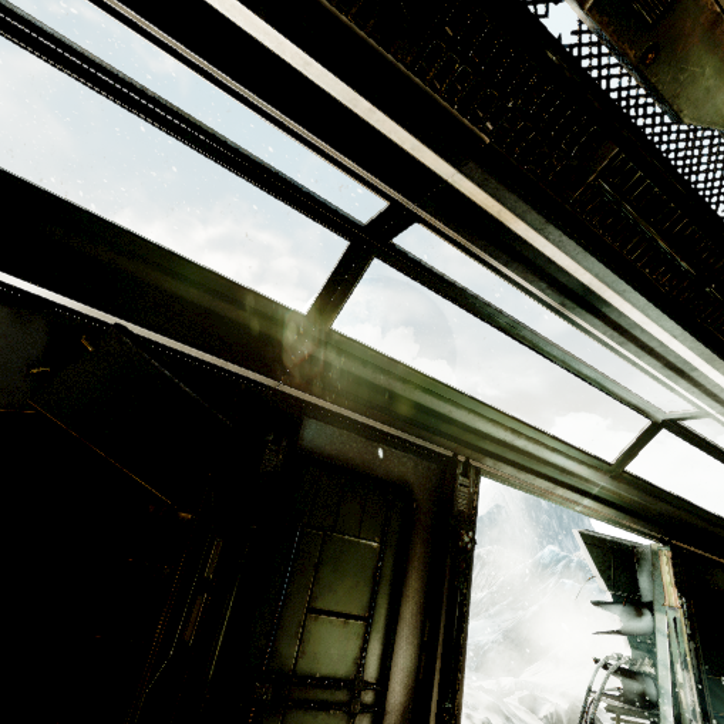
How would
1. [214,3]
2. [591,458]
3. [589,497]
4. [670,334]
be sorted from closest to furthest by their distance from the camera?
[214,3]
[670,334]
[591,458]
[589,497]

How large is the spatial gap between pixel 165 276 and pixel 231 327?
503mm

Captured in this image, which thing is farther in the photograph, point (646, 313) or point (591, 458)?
point (591, 458)

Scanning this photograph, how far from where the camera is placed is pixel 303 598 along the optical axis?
3.12 metres

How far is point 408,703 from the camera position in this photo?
3354mm

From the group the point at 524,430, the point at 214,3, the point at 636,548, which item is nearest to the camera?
the point at 214,3

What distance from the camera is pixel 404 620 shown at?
137 inches

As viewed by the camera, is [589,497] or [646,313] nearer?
[646,313]

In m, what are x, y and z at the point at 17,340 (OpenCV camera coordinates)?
(-1.89, -0.12, 2.50)

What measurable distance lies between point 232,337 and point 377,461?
1507 millimetres

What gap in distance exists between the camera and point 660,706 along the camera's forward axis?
5.23 meters

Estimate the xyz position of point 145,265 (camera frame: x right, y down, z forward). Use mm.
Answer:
(-1267, -571, 2644)

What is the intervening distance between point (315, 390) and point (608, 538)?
16.6 ft

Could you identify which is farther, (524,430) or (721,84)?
(524,430)

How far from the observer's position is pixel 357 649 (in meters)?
3.26

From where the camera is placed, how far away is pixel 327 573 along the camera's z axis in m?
3.25

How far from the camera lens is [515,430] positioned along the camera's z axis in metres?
4.08

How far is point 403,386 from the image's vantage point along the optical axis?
139 inches

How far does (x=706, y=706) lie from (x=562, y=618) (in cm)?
1471

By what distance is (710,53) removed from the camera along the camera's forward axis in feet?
6.69

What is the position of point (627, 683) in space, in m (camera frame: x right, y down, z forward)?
(3.13, 3.77, 5.53)

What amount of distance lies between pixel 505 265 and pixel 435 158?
0.93 m

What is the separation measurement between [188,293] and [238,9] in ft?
5.06
